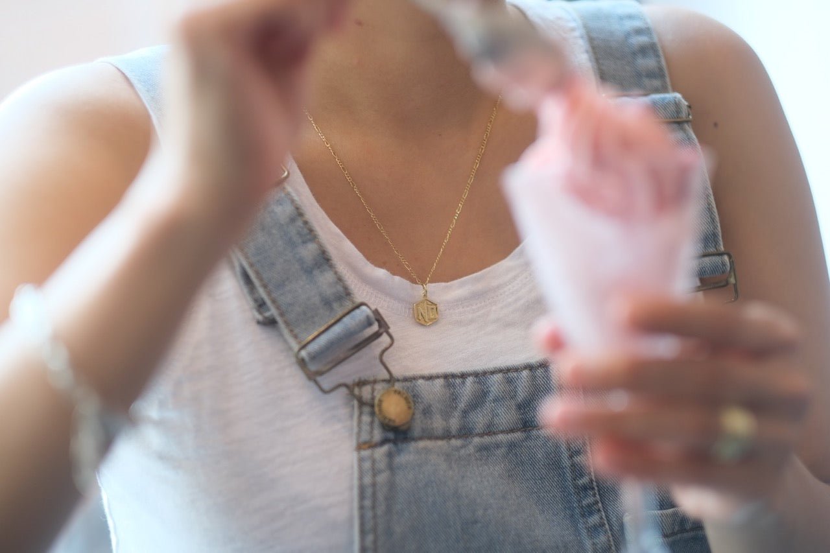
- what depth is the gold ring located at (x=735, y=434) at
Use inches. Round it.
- 17 in
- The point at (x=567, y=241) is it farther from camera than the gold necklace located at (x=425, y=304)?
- no
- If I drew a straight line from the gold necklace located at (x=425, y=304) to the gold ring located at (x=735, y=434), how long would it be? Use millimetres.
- 207 mm
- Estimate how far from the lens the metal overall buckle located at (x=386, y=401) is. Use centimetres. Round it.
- 57 cm
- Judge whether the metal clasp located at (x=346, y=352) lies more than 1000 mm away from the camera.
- no
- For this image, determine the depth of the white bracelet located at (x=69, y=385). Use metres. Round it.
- 0.46 m
